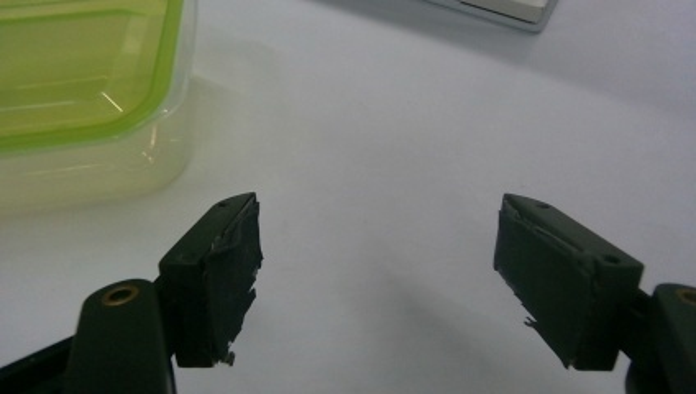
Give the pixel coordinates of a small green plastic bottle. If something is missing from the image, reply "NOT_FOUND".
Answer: NOT_FOUND
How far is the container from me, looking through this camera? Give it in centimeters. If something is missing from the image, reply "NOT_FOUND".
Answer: 20.2 cm
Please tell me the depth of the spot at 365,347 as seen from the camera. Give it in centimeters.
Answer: 13.0 cm
